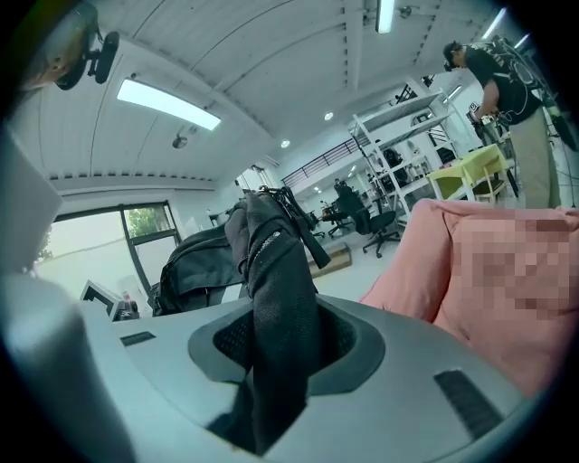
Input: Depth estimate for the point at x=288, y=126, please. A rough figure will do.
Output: The z-distance from the camera to the point at x=288, y=126 is 2.5 meters.
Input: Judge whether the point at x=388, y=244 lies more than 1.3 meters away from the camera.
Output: yes
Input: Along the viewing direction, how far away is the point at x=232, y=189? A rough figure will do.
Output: The point at x=232, y=189 sits 3.9 meters from the camera.
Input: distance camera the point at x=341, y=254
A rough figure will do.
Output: From the lens, the point at x=341, y=254 is about 2.3 meters away.
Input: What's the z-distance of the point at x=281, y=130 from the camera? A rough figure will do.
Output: From where the picture was taken, the point at x=281, y=130 is about 2.5 meters away.
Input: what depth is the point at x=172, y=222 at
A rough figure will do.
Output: The camera sees the point at x=172, y=222 at a depth of 2.3 meters.
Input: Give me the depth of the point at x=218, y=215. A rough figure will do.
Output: From the viewpoint of this photo, the point at x=218, y=215 is 2.5 meters away.
